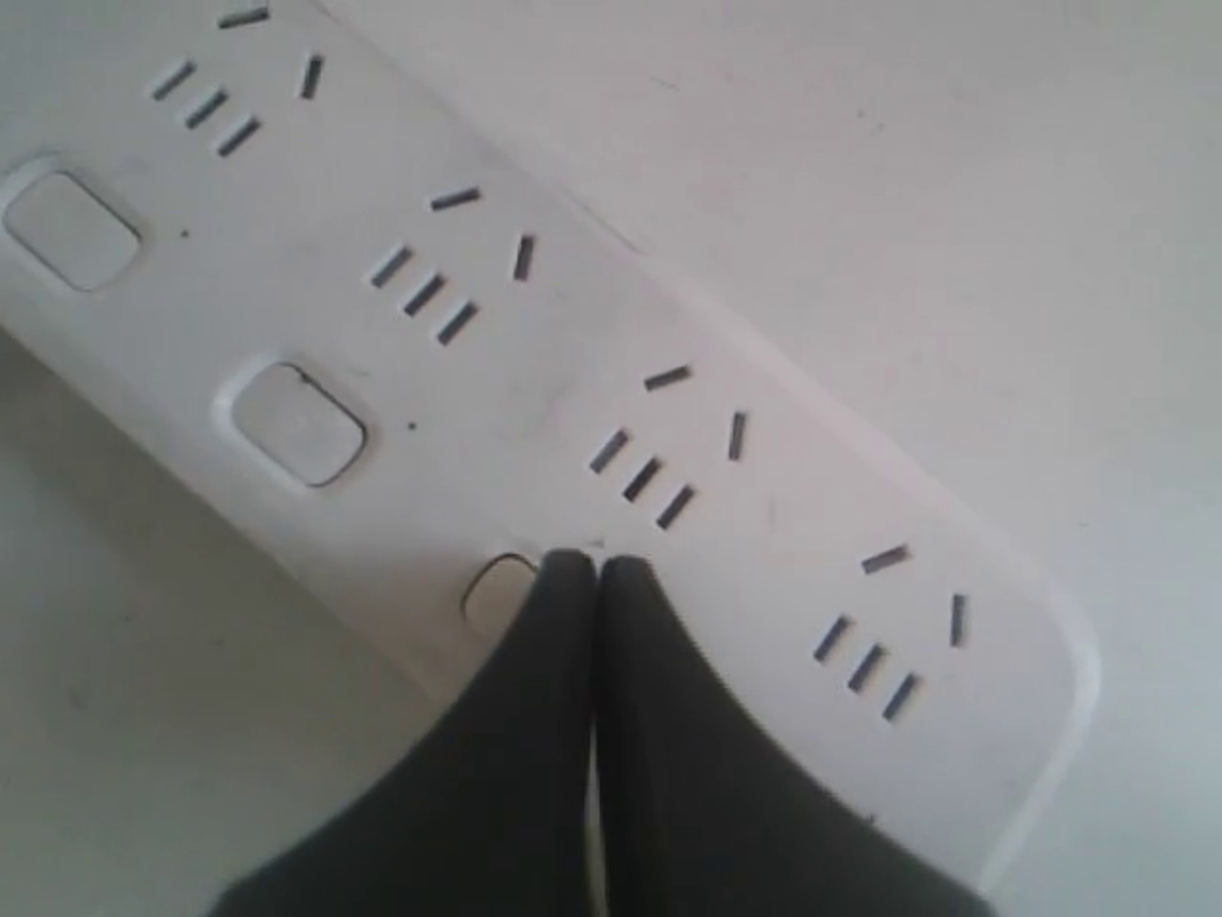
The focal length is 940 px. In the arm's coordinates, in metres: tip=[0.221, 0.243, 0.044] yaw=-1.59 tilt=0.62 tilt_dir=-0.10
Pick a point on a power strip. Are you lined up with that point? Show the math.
Power strip: at (571, 383)
Going straight down, the gripper lands at: (589, 670)
Error right in the picture ~ -0.006 m
Error up in the picture ~ 0.038 m
Picture right, in the arm's axes = (cos(yaw), sin(yaw)) = (cos(-1.59), sin(-1.59)) = (-0.019, -1.000)
Picture up, in the arm's axes = (-sin(yaw), cos(yaw)) = (1.000, -0.019)
Move = error right * picture right + error up * picture up = -0.006 * (-0.019, -1.000) + 0.038 * (1.000, -0.019) = (0.038, 0.005) m
New position = tip + move = (0.221, 0.243) + (0.038, 0.005) = (0.259, 0.248) m
Length of the move = sqrt(0.038**2 + 0.005**2) = 0.038 m
Lined up (within 0.02 m)? 0.038 >= 0.02, so no
